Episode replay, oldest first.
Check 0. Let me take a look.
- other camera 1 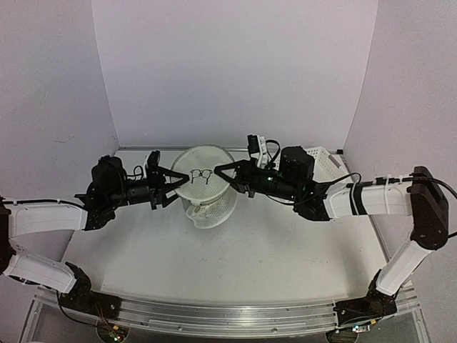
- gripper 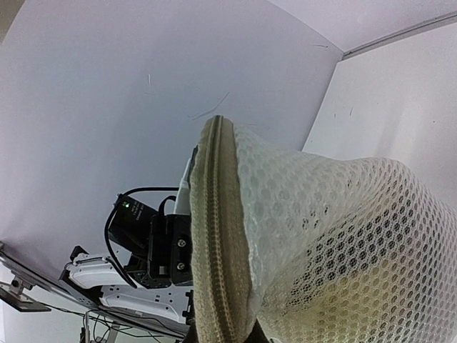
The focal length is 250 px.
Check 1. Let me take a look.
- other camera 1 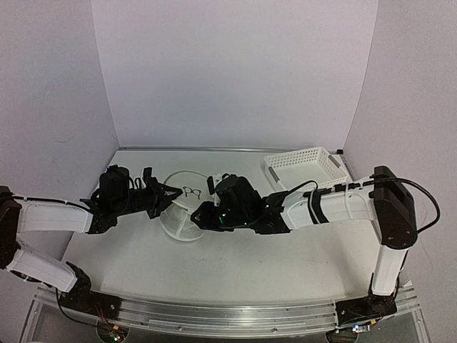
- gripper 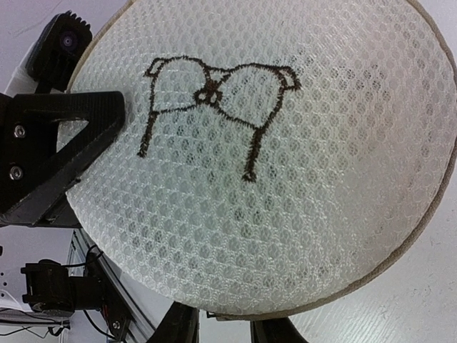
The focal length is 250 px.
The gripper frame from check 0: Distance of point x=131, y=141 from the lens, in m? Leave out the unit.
0.601
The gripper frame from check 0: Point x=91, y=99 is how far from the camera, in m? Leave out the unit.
0.565
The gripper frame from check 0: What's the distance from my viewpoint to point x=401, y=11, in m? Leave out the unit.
0.366
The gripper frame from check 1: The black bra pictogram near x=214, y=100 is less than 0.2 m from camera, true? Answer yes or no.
yes
